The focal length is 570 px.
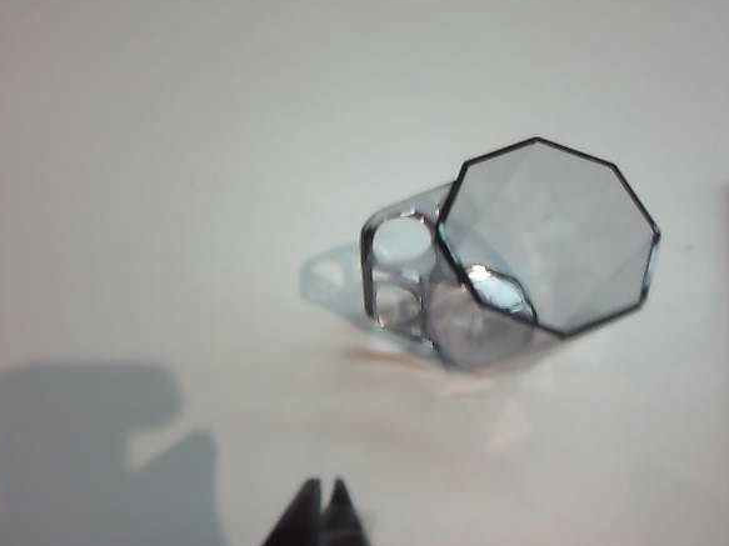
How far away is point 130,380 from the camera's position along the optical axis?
276mm

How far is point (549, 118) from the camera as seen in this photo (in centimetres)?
34.5

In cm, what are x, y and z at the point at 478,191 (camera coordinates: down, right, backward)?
(-3.1, 4.4, -21.8)

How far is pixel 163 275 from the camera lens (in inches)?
11.66

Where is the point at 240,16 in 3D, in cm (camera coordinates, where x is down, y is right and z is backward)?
(-16.1, -7.7, -36.0)

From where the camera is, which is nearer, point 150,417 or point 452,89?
point 150,417

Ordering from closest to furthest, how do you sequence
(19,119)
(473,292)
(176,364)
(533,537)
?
(473,292), (533,537), (176,364), (19,119)

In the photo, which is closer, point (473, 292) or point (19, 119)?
point (473, 292)

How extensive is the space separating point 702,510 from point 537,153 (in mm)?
192

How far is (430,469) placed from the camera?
0.268 metres

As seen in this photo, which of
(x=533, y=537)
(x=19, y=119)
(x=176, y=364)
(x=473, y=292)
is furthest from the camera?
(x=19, y=119)

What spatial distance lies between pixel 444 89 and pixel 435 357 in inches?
6.64

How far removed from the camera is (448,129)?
1.111ft

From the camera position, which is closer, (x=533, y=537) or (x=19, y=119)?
(x=533, y=537)

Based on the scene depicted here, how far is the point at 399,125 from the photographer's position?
13.28 inches

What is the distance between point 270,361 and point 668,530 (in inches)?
8.06

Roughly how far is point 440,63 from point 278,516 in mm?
275

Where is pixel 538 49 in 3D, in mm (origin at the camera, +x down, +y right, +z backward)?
(-144, 112, -364)

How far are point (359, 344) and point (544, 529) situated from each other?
0.122 metres

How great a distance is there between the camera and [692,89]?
1.178 feet

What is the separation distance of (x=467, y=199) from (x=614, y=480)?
0.161 m

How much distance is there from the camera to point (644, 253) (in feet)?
0.664

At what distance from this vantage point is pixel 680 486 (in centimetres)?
27.1
